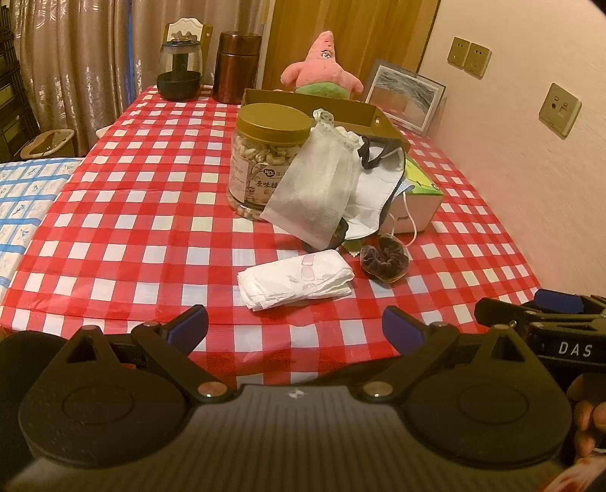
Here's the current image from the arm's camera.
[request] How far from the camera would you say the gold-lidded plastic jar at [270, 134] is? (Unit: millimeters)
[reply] The gold-lidded plastic jar at [270, 134] sits about 298 millimeters away.
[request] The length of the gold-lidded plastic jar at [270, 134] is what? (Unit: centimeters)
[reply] My estimate is 15.0 centimeters.
